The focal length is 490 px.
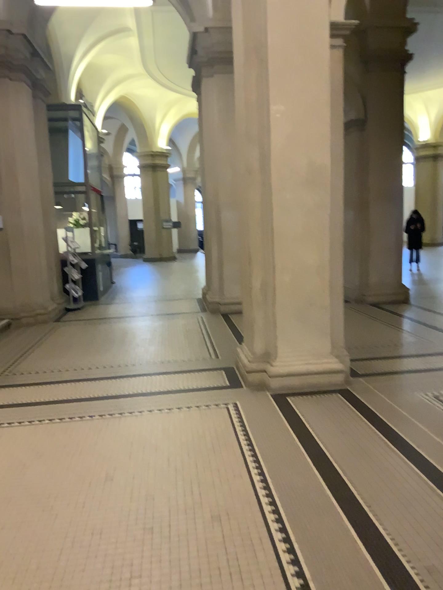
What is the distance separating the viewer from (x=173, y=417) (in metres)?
3.94

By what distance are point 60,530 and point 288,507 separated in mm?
1186

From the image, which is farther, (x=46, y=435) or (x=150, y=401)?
(x=150, y=401)

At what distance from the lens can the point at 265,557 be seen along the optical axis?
88.0 inches

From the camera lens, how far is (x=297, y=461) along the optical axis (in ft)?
10.2

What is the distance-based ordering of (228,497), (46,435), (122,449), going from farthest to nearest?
(46,435) → (122,449) → (228,497)

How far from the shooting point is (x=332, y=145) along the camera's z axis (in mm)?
4336

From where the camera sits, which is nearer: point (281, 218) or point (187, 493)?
point (187, 493)

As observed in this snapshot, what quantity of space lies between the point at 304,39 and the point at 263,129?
2.61 feet

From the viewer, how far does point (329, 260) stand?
4438 mm

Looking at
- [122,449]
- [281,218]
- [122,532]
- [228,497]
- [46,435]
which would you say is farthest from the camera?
[281,218]

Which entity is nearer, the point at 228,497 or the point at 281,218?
the point at 228,497

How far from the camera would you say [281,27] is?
162 inches

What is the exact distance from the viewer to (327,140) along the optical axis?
4289 mm

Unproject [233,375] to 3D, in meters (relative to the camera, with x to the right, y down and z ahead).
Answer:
(0.12, 0.87, 4.88)

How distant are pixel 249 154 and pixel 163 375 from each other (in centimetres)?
233

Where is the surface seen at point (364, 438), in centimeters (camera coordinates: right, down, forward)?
(100, 104, 340)

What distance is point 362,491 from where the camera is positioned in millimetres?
2748

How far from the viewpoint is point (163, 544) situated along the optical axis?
7.72ft

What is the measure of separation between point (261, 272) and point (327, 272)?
608 millimetres

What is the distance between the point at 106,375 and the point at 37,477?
76.8 inches

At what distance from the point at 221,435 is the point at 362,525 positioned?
131 cm

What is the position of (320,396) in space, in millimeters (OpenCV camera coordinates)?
(873, 942, 4266)
